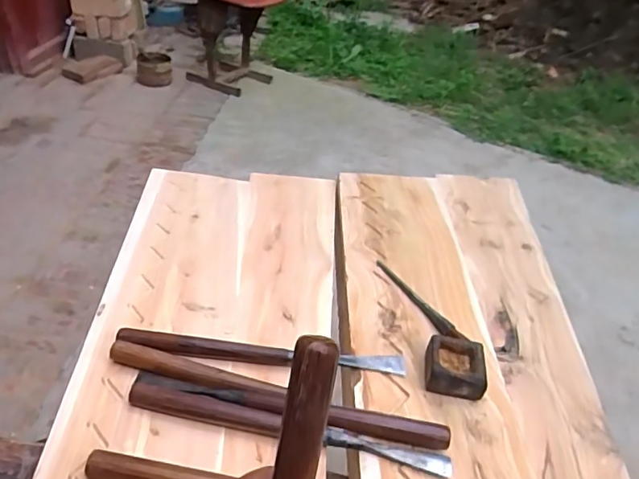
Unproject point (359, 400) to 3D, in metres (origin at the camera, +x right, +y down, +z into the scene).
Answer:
(0.034, 0.139, 0.435)

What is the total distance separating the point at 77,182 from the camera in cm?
171.1

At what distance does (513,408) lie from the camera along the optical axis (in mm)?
440

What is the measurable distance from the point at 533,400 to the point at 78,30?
2588 millimetres

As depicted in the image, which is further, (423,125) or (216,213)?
(423,125)

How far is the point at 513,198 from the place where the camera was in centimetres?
70.2

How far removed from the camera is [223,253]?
574 mm

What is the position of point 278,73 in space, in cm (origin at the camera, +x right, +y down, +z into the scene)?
(-20.4, -83.5, 253.5)

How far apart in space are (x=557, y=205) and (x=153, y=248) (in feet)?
5.961

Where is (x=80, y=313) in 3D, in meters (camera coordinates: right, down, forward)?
(-0.605, 0.188, 1.274)

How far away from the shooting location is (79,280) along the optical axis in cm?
133.4

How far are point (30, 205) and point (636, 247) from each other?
2.046m

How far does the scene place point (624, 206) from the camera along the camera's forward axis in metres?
1.951

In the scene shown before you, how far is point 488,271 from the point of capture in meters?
0.582

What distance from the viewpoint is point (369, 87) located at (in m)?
2.790

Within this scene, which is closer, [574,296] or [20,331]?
[20,331]

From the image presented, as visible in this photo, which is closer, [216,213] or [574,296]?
[216,213]

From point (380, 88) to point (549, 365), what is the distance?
243.7cm

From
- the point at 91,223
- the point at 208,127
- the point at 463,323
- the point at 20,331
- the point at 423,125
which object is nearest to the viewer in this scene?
the point at 463,323

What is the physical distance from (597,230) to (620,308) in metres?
0.402

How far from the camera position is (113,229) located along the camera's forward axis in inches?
57.79

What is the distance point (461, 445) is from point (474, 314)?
15.5 cm

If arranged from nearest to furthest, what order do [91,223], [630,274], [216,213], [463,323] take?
1. [463,323]
2. [216,213]
3. [91,223]
4. [630,274]
